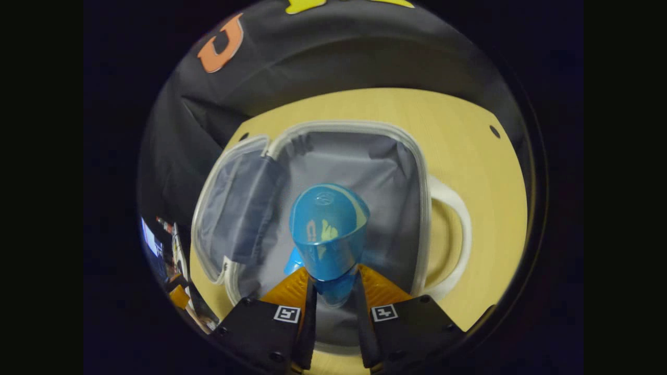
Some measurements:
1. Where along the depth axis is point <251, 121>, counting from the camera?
48.1 centimeters
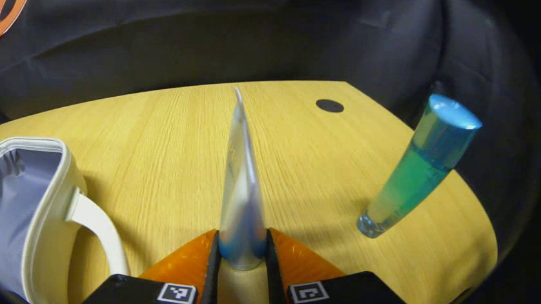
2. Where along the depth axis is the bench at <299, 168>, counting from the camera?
23.1 centimeters
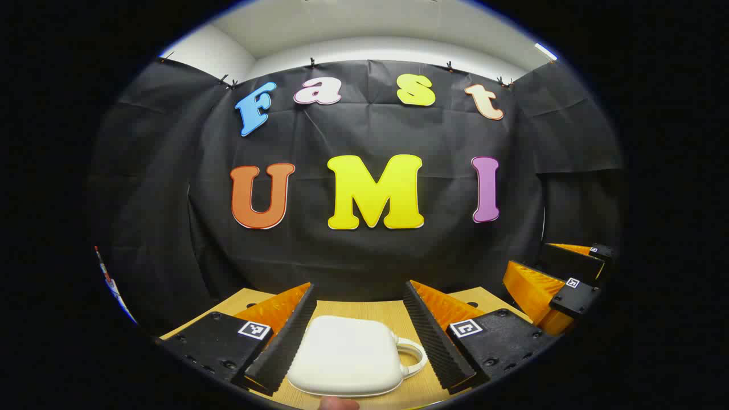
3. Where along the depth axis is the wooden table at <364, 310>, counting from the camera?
60.8 centimeters
